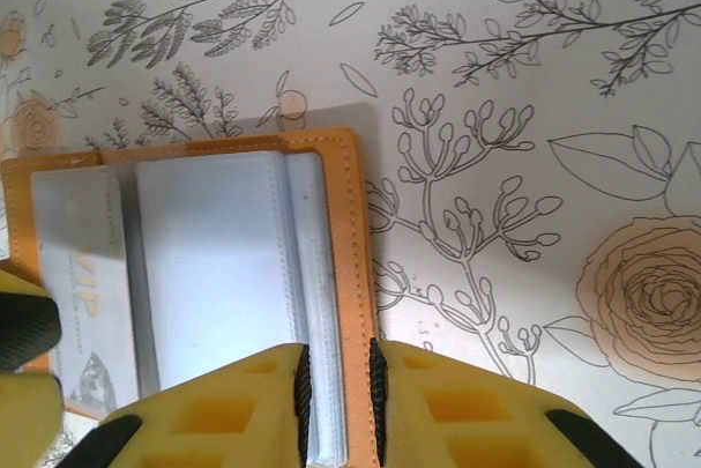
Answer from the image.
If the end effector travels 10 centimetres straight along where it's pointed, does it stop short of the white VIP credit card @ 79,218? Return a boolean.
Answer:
false
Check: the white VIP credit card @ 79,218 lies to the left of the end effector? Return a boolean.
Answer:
true
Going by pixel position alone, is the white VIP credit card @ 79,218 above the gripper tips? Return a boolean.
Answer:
true
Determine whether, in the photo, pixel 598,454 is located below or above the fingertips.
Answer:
below
